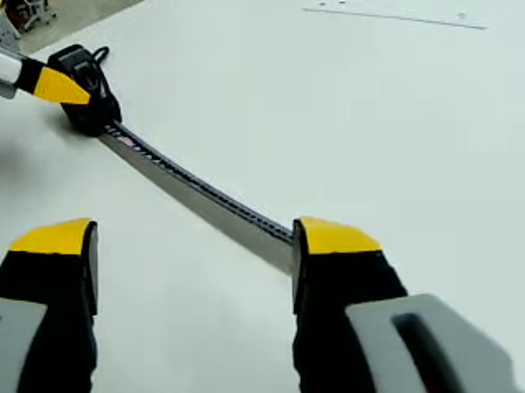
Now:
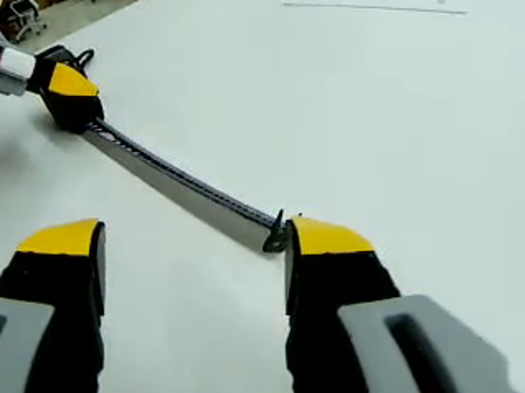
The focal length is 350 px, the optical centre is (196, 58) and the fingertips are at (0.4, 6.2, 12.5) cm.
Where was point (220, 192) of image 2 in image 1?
[224, 195]
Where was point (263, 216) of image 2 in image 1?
[266, 221]
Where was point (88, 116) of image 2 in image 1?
[103, 118]
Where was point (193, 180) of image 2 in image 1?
[200, 183]
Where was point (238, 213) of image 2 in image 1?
[242, 218]
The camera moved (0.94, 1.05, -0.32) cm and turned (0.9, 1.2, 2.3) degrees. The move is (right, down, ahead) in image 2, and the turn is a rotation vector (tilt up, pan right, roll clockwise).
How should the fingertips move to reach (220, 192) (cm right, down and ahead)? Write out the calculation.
In image 1: (224, 195)
Lens distortion: too large to triangulate
Depth ≈ 21.4 cm
Right of the camera ≈ 1.5 cm
Down from the camera ≈ 8.6 cm
From the fingertips = (right, down, depth) - fingertips = (1.5, 8.6, 21.4) - (0.4, 6.2, 12.5) = (1.1, 2.4, 8.9) cm
Would closing now pinch that exact spot? no
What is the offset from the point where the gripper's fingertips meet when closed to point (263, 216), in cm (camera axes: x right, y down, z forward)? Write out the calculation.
In image 1: (266, 221)
Lens distortion: too large to triangulate
Depth ≈ 18.4 cm
Right of the camera ≈ 3.8 cm
Down from the camera ≈ 9.0 cm
From the fingertips = (right, down, depth) - fingertips = (3.8, 9.0, 18.4) - (0.4, 6.2, 12.5) = (3.4, 2.8, 5.9) cm
Would closing now pinch that exact spot? no
